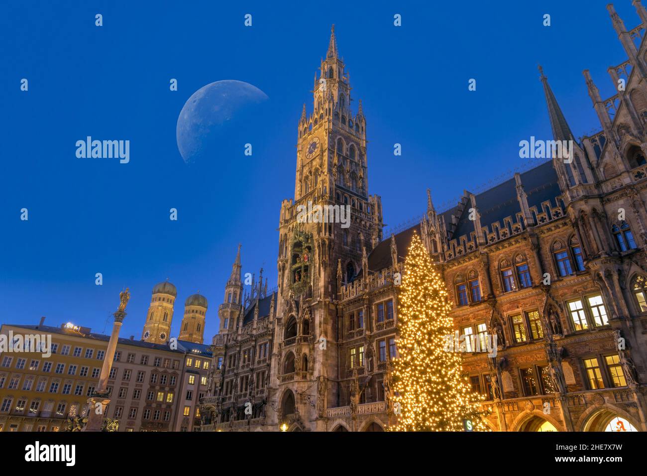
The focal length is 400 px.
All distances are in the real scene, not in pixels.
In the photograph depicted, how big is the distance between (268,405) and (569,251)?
31637mm

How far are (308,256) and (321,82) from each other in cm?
2783

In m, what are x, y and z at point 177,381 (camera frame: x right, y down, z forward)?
(-25.92, 25.48, 70.56)

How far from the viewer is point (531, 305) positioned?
26.8m

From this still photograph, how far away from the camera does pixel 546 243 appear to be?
27.5 m

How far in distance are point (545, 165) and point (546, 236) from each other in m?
9.76

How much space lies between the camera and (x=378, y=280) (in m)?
38.5

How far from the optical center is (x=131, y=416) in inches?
2532

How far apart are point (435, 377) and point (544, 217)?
1408cm

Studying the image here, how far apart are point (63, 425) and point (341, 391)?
46682mm

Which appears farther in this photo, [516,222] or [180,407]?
[180,407]

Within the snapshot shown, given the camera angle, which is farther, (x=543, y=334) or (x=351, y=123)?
(x=351, y=123)

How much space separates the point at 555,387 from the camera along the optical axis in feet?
76.8

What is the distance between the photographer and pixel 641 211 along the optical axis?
918 inches

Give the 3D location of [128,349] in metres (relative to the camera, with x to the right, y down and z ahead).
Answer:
(-33.31, 18.97, 67.81)

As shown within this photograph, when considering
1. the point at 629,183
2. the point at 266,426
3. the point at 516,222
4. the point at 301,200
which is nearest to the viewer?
the point at 629,183

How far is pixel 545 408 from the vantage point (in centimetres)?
2375

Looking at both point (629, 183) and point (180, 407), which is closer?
point (629, 183)

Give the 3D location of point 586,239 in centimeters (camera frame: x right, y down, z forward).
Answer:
(1622, 8, 2456)

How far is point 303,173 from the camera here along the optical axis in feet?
177

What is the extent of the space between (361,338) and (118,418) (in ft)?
156

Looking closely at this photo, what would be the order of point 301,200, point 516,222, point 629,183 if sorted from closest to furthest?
point 629,183, point 516,222, point 301,200

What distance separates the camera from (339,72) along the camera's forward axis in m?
60.0
